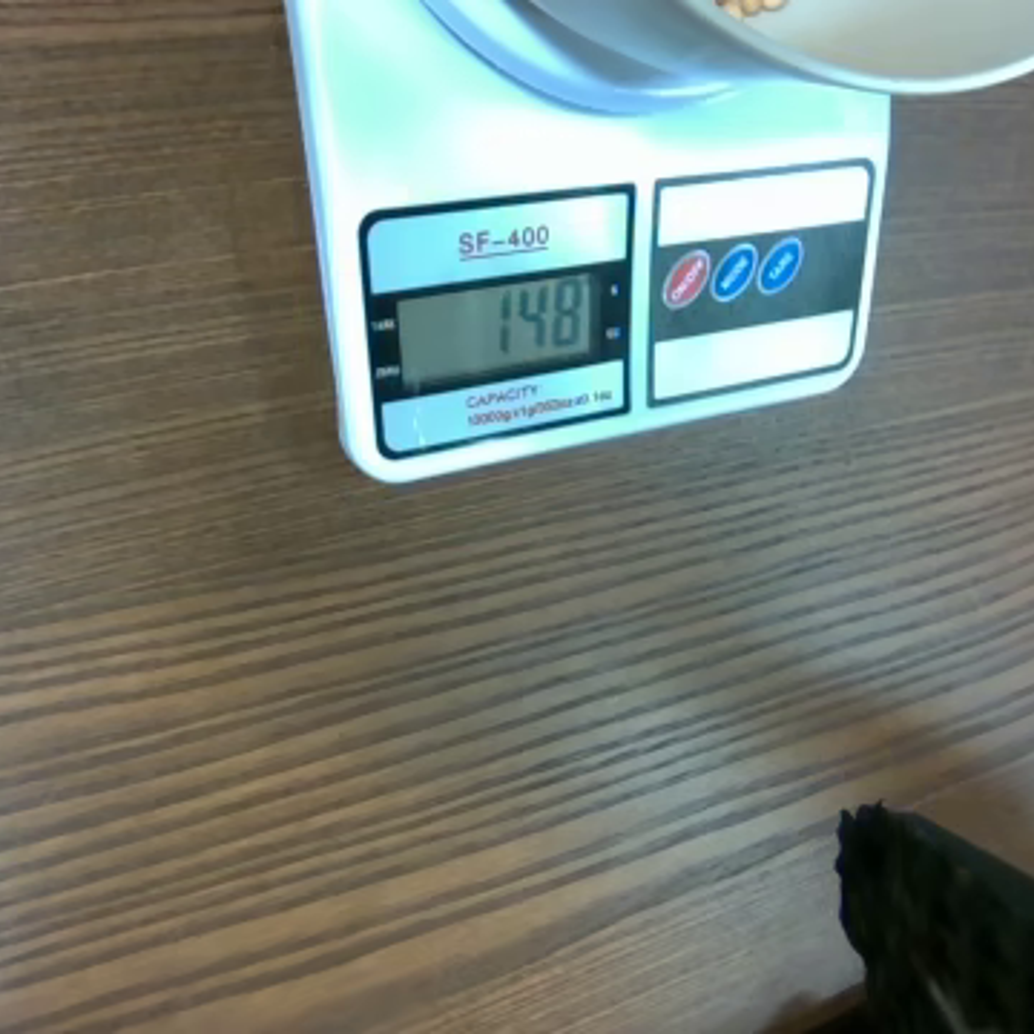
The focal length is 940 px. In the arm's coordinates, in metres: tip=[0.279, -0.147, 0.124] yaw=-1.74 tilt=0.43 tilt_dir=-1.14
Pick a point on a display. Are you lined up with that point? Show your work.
Display: at (478, 331)
Going straight down, the gripper lands at: (226, 539)
Offset right in the picture: about 0.056 m
Offset up in the picture: about 0.049 m
Picture right, in the arm's axes = (cos(yaw), sin(yaw)) = (cos(-1.74), sin(-1.74)) = (-0.168, -0.986)
Picture up, in the arm's axes = (-sin(yaw), cos(yaw)) = (0.986, -0.168)
Move = offset right * picture right + offset up * picture up = 0.056 * (-0.168, -0.986) + 0.049 * (0.986, -0.168) = (0.039, -0.063) m
New position = tip + move = (0.279, -0.147) + (0.039, -0.063) = (0.318, -0.210) m
Distance to move = sqrt(0.039^2 + (-0.063)^2) = 0.074 m
Lined up (within 0.02 m)? 0.074 >= 0.02, so no
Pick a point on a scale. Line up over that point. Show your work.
Scale: at (598, 216)
Going straight down, the gripper lands at: (226, 539)
Offset right in the picture: about 0.084 m
Offset up in the picture: about 0.075 m
Picture right, in the arm's axes = (cos(yaw), sin(yaw)) = (cos(-1.74), sin(-1.74)) = (-0.168, -0.986)
Picture up, in the arm's axes = (-sin(yaw), cos(yaw)) = (0.986, -0.168)
Move = offset right * picture right + offset up * picture up = 0.084 * (-0.168, -0.986) + 0.075 * (0.986, -0.168) = (0.060, -0.095) m
New position = tip + move = (0.279, -0.147) + (0.060, -0.095) = (0.339, -0.242) m
Distance to move = sqrt(0.060^2 + (-0.095)^2) = 0.112 m
Lined up to begin with (within 0.02 m)? 0.112 >= 0.02, so no
